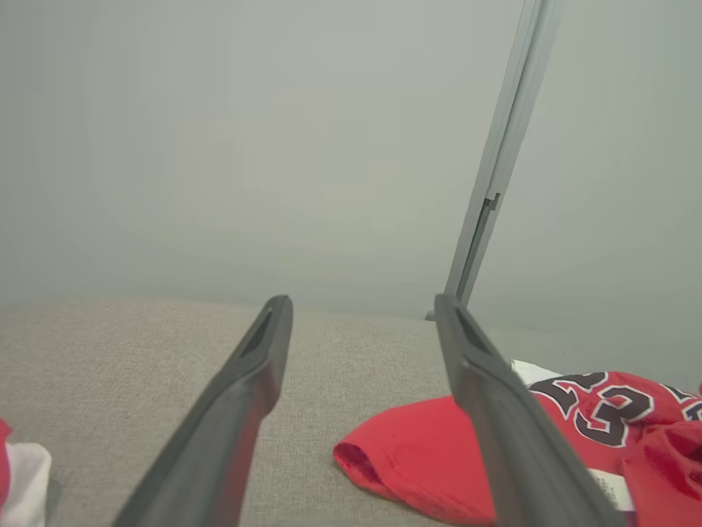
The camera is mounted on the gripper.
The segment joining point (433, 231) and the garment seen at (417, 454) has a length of 52.3 centimeters.
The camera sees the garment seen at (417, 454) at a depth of 22.9 centimeters.
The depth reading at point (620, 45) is 58.6 centimeters.
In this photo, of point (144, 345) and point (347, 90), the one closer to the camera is point (144, 345).
